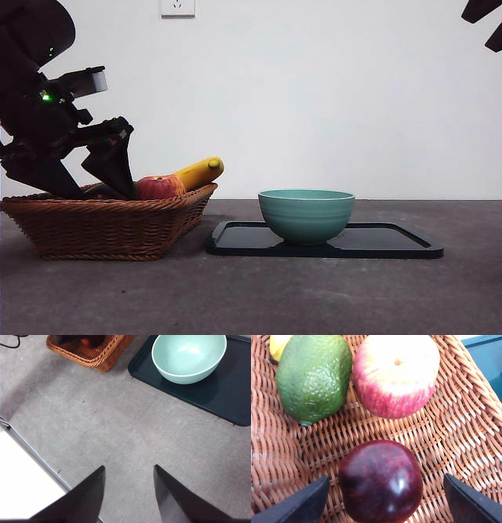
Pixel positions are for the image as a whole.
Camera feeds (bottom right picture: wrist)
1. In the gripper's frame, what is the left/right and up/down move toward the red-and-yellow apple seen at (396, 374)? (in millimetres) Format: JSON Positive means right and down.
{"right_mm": 5, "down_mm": -64}
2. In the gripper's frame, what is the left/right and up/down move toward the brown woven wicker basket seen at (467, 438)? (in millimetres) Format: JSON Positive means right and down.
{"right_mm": 70, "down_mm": -9}
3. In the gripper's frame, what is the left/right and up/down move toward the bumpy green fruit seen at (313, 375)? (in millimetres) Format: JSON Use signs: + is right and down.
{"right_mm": -55, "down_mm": -63}
